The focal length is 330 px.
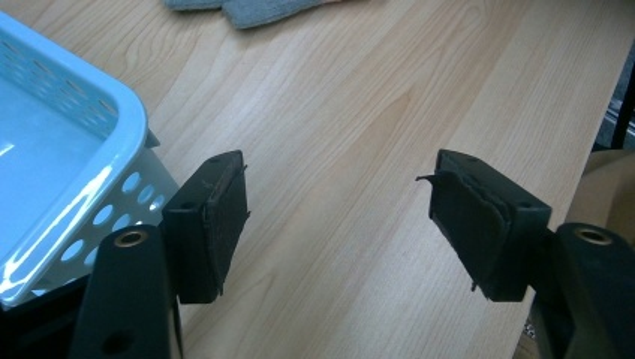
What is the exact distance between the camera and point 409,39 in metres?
0.234

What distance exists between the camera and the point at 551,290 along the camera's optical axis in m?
0.067

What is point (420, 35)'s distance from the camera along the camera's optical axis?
0.236m

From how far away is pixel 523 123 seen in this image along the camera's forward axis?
0.715 ft

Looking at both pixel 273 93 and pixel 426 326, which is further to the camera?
pixel 273 93

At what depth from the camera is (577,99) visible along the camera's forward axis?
0.230m

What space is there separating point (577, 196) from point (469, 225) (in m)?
0.189

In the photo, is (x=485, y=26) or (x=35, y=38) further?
(x=485, y=26)

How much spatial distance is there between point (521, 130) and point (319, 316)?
0.582 ft

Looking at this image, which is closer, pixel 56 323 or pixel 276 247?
pixel 56 323

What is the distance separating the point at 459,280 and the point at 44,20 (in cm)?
30.2

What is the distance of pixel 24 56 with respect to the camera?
12.1 cm

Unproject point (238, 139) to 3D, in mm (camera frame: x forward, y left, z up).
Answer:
(193, 47, 24)

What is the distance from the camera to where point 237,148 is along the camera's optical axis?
7.51 inches

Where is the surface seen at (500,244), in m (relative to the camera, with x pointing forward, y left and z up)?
(0.074, -0.042, -0.015)

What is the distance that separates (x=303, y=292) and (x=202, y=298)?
0.096 m

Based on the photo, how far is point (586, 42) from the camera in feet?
0.824

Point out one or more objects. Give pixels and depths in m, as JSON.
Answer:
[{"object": "light blue perforated basket", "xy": [113, 150], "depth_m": 0.097}]
